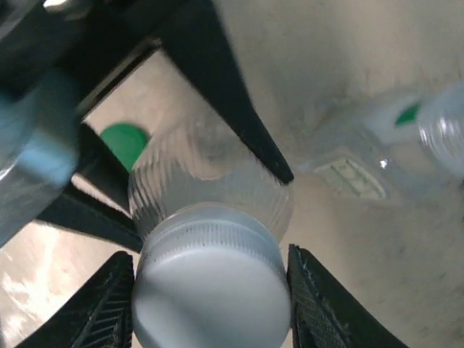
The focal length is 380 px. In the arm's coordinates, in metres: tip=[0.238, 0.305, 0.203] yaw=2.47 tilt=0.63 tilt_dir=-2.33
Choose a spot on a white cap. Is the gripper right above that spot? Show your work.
White cap: pixel (211, 304)
Spot straight below the gripper: (212, 269)
Offset right in the picture ~ 0.000 m
Offset up in the picture ~ -0.008 m
Picture right, in the arm's axes = (cos(yaw), sin(yaw)) = (cos(2.47), sin(2.47)) = (-0.783, 0.622)
Picture up, in the arm's axes = (-sin(yaw), cos(yaw)) = (-0.622, -0.783)
Move = offset right * picture right + offset up * picture up = 0.000 * (-0.783, 0.622) + (-0.008) * (-0.622, -0.783) = (0.005, 0.006) m
New position = tip + move = (0.238, 0.305) + (0.005, 0.006) = (0.243, 0.311) m
Length of the move = sqrt(0.005**2 + 0.006**2) = 0.008 m
Lined up (within 0.02 m)? 0.008 < 0.02, so yes
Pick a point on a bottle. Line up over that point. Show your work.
Bottle: pixel (211, 213)
Spot straight below the gripper: (212, 269)
Offset right in the picture ~ 0.000 m
Offset up in the picture ~ 0.014 m
Picture right, in the arm's axes = (cos(yaw), sin(yaw)) = (cos(2.47), sin(2.47)) = (-0.783, 0.622)
Picture up, in the arm's axes = (-sin(yaw), cos(yaw)) = (-0.622, -0.783)
Move = offset right * picture right + offset up * picture up = 0.000 * (-0.783, 0.622) + 0.014 * (-0.622, -0.783) = (-0.009, -0.011) m
New position = tip + move = (0.238, 0.305) + (-0.009, -0.011) = (0.229, 0.294) m
Length of the move = sqrt((-0.009)**2 + (-0.011)**2) = 0.014 m
Lined up already (within 0.02 m)? 0.014 < 0.02, so yes
